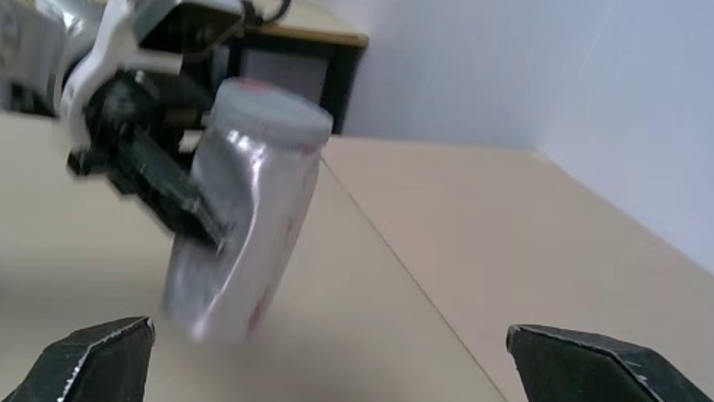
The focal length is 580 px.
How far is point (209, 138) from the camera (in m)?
0.244
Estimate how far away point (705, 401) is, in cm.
6.7
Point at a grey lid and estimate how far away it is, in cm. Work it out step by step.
Pixel: (265, 111)
Edges: (216, 97), (331, 132)
Apparent size = √((331 − 216)² + (132 − 97)²) = 120 px
Actual size ≈ 5.0 cm
Depth = focal length × actual size / apparent size = 580 × 5.0 / 120 = 24.2 cm
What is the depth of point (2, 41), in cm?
28.5
